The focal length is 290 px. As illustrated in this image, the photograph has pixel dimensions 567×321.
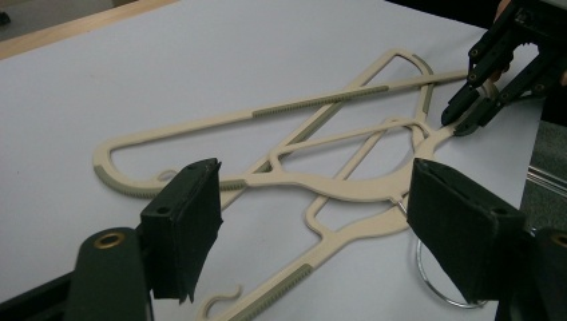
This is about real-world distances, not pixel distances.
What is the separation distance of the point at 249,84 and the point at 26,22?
6.612 feet

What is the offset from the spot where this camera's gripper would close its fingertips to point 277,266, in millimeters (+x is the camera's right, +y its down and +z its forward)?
(-14, 60, 71)

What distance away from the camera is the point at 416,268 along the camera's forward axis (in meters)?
0.188

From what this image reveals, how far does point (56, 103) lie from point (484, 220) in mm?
344

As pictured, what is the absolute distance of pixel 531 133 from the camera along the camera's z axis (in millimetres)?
283

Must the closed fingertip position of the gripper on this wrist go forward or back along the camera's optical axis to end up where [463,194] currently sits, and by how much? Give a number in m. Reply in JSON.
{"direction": "back", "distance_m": 0.038}

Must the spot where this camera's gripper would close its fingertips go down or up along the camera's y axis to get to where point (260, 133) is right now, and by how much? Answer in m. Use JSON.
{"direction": "up", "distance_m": 0.033}

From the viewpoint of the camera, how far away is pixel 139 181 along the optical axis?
22.1cm

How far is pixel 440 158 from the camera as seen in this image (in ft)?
0.835

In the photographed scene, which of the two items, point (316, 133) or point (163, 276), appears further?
point (316, 133)

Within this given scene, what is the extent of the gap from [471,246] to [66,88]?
35.9cm

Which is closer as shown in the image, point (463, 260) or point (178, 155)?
point (463, 260)

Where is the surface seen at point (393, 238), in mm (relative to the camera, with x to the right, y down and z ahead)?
(76, 54, 201)

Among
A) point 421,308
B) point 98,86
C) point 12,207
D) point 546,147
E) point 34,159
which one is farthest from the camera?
point 546,147

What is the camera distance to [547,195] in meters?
1.029

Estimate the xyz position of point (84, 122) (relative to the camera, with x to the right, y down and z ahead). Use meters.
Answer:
(-0.181, -0.035, 0.261)

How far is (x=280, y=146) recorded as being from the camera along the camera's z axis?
25.2 cm

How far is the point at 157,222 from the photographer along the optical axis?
68 mm

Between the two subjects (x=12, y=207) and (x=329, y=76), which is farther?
(x=329, y=76)

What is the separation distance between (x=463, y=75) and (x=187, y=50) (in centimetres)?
33.0

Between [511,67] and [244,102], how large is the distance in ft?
1.108

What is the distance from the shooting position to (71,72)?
310mm

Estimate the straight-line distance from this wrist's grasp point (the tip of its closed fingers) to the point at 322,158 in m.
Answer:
0.136

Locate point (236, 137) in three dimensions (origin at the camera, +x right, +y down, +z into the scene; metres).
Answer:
(-0.043, -0.021, 0.259)

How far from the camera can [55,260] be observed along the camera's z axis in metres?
0.179

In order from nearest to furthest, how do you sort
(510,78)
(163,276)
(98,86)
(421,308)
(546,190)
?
(163,276)
(421,308)
(98,86)
(510,78)
(546,190)

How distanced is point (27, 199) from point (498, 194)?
1.169 feet
